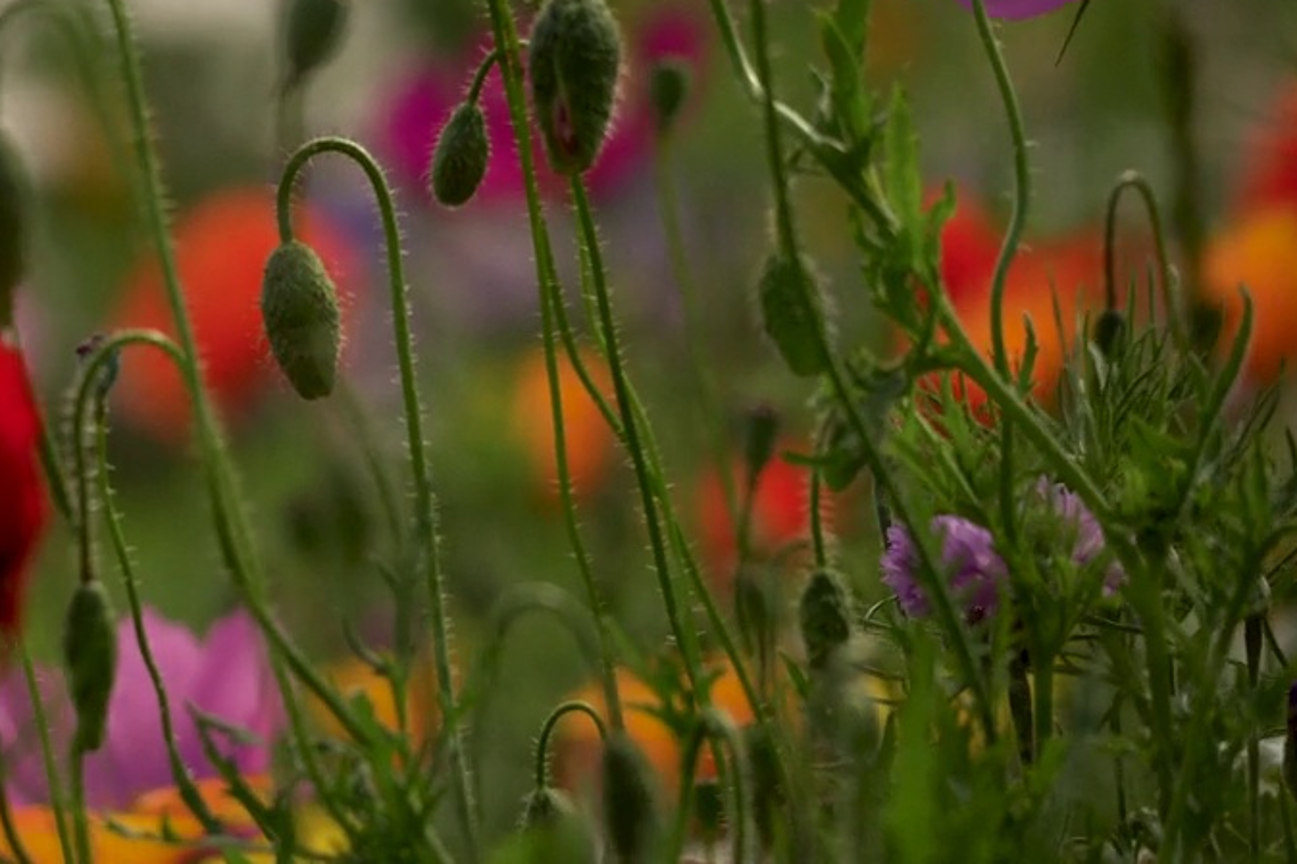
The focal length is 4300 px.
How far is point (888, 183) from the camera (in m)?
0.473
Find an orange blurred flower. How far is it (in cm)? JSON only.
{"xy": [212, 308], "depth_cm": 86.2}
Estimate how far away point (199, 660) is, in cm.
53.7
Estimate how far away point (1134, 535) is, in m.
0.459
